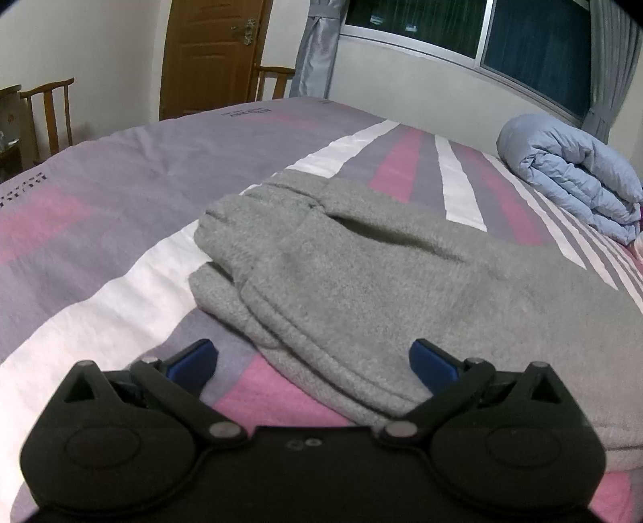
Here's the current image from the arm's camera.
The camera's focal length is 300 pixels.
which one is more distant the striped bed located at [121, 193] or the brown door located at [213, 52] The brown door.
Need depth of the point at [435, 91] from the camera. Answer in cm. 130.0 cm.
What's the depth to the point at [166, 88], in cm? 162.6 cm.
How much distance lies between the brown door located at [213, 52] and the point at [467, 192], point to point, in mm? 1838 mm.
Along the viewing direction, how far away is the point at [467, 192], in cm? 41.8 cm.
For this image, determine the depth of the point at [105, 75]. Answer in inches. 47.5 in.
